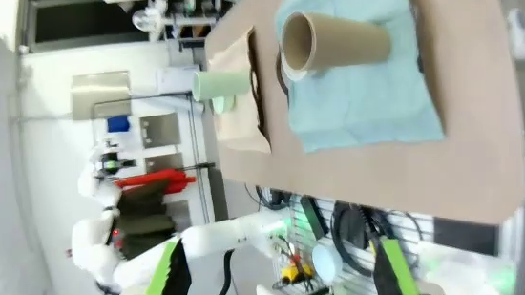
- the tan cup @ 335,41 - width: 70 millimetres.
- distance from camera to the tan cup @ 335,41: 452 millimetres.
